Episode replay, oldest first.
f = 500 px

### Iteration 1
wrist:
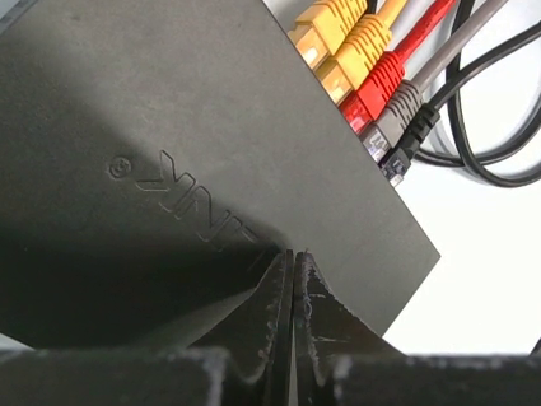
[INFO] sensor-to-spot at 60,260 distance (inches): 4.5

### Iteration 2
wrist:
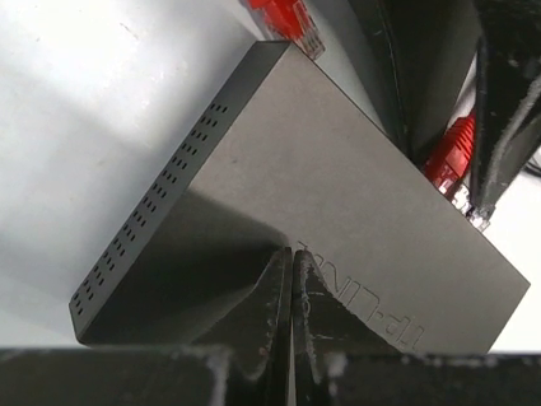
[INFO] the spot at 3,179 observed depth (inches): 5.3
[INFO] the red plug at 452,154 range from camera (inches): 7.2
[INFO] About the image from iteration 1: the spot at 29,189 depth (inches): 4.2
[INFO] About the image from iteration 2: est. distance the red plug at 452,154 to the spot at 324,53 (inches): 2.4
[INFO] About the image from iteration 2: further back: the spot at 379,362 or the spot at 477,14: spot at 477,14
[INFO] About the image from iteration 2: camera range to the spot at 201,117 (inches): 6.1
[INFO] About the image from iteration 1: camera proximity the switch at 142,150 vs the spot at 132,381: spot at 132,381
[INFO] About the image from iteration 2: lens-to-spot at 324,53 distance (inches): 6.6
